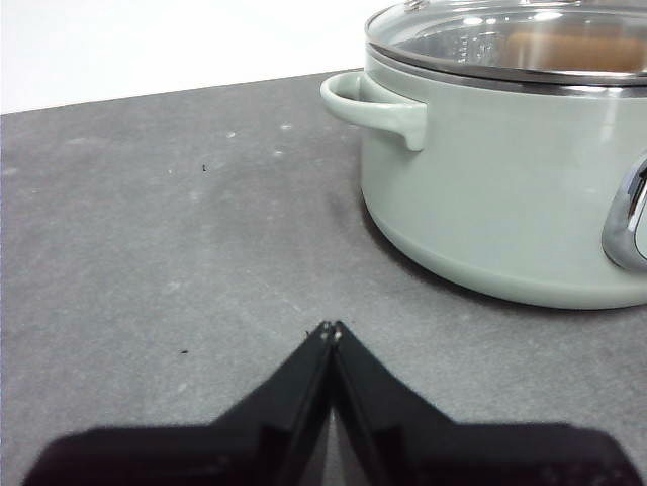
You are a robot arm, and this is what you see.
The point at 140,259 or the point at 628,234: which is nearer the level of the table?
the point at 140,259
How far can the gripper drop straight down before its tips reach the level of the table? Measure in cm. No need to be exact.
11 cm
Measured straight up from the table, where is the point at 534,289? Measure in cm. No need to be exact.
3 cm
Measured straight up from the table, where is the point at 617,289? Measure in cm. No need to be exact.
4 cm
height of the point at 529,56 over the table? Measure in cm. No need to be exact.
10 cm
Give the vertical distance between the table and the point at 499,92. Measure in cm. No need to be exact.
13 cm
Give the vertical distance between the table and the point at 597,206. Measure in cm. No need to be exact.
9 cm
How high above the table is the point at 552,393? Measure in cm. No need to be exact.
0 cm
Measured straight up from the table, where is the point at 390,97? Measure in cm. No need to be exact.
12 cm
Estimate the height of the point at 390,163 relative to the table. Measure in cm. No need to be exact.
8 cm
